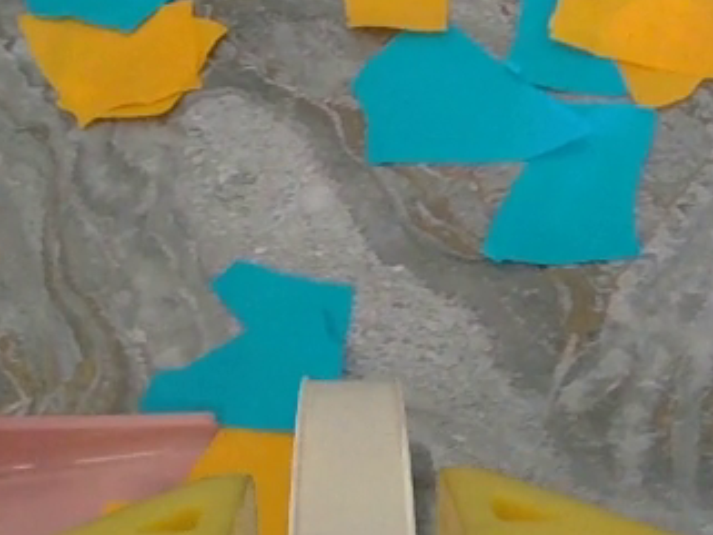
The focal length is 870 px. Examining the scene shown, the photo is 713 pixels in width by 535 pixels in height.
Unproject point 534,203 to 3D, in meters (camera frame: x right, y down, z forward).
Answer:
(0.059, -0.022, 0.292)

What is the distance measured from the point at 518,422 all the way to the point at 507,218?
0.222 ft

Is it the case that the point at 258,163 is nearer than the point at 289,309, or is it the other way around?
the point at 289,309

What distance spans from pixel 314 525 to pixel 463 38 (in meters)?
0.260

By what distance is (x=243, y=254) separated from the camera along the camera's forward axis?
0.965ft

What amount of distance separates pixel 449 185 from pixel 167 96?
0.113m

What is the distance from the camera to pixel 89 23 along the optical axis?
34.6cm

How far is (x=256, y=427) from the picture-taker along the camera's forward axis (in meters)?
0.265

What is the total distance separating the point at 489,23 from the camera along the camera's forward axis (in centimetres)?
32.9

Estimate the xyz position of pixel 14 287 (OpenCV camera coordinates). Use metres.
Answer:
(-0.117, 0.007, 0.296)

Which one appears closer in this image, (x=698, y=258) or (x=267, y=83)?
(x=698, y=258)

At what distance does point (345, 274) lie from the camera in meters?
0.287

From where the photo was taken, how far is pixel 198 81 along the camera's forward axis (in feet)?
1.078

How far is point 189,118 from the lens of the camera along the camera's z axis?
0.321m

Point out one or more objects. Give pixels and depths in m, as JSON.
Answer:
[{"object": "pale flat handle", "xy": [354, 462], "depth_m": 0.103}, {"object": "paper scraps", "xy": [456, 96], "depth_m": 0.314}]

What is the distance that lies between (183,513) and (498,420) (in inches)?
7.41

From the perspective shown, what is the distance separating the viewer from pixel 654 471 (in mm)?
251

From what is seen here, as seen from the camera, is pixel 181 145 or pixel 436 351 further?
pixel 181 145
